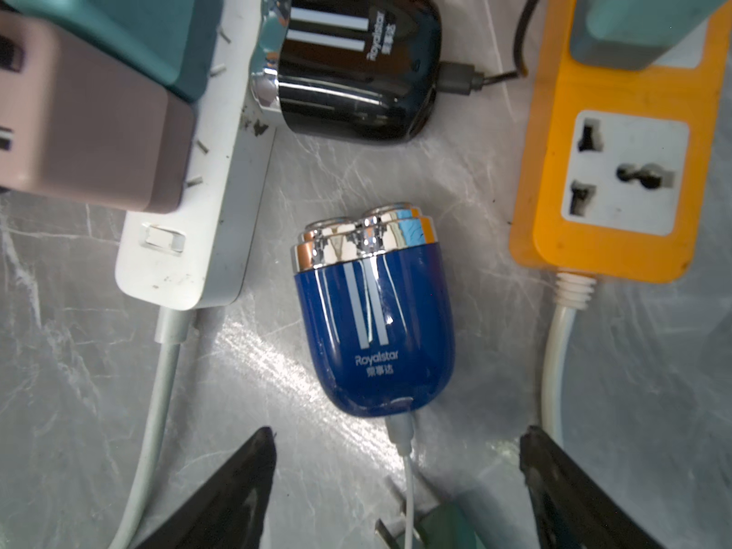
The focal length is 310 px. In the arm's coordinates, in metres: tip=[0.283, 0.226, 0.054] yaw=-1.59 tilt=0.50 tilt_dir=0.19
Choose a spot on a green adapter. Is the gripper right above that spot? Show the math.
Green adapter: at (449, 527)
Spot straight below the gripper: (405, 420)
Error right in the picture: about 0.017 m
Error up in the picture: about -0.049 m
Picture right, in the arm's axes = (cos(yaw), sin(yaw)) = (cos(-1.59), sin(-1.59)) = (-0.019, -1.000)
Picture up, in the arm's axes = (-sin(yaw), cos(yaw)) = (1.000, -0.019)
Move = error right * picture right + error up * picture up = 0.017 * (-0.019, -1.000) + (-0.049) * (1.000, -0.019) = (-0.049, -0.016) m
Target = tip + move = (0.283, 0.226) + (-0.049, -0.016) = (0.234, 0.210) m
Length of the move = sqrt((-0.049)^2 + (-0.016)^2) = 0.052 m
Lined up (within 0.02 m)? 0.052 >= 0.02, so no
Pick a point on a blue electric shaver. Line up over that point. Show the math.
Blue electric shaver: at (374, 323)
Spot straight below the gripper: (405, 420)
Error right in the picture: about -0.011 m
Error up in the picture: about 0.033 m
Picture right, in the arm's axes = (cos(yaw), sin(yaw)) = (cos(-1.59), sin(-1.59)) = (-0.019, -1.000)
Picture up, in the arm's axes = (-sin(yaw), cos(yaw)) = (1.000, -0.019)
Move = error right * picture right + error up * picture up = -0.011 * (-0.019, -1.000) + 0.033 * (1.000, -0.019) = (0.033, 0.010) m
Target = tip + move = (0.283, 0.226) + (0.033, 0.010) = (0.316, 0.236) m
Length of the move = sqrt(0.033^2 + 0.010^2) = 0.034 m
Lined up before the move (within 0.02 m)? 0.034 >= 0.02, so no
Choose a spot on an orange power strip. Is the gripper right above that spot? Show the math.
Orange power strip: at (601, 228)
Spot straight below the gripper: (405, 420)
Error right in the picture: about 0.064 m
Error up in the picture: about 0.063 m
Picture right, in the arm's axes = (cos(yaw), sin(yaw)) = (cos(-1.59), sin(-1.59)) = (-0.019, -1.000)
Picture up, in the arm's axes = (-sin(yaw), cos(yaw)) = (1.000, -0.019)
Move = error right * picture right + error up * picture up = 0.064 * (-0.019, -1.000) + 0.063 * (1.000, -0.019) = (0.062, -0.065) m
Target = tip + move = (0.283, 0.226) + (0.062, -0.065) = (0.345, 0.161) m
Length of the move = sqrt(0.062^2 + (-0.065)^2) = 0.090 m
Lined up (within 0.02 m)? 0.090 >= 0.02, so no
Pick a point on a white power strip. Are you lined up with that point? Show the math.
White power strip: at (197, 247)
Spot straight below the gripper: (405, 420)
Error right in the picture: about -0.082 m
Error up in the picture: about 0.057 m
Picture right, in the arm's axes = (cos(yaw), sin(yaw)) = (cos(-1.59), sin(-1.59)) = (-0.019, -1.000)
Picture up, in the arm's axes = (-sin(yaw), cos(yaw)) = (1.000, -0.019)
Move = error right * picture right + error up * picture up = -0.082 * (-0.019, -1.000) + 0.057 * (1.000, -0.019) = (0.059, 0.081) m
Target = tip + move = (0.283, 0.226) + (0.059, 0.081) = (0.342, 0.307) m
Length of the move = sqrt(0.059^2 + 0.081^2) = 0.100 m
Lined up (within 0.02 m)? 0.100 >= 0.02, so no
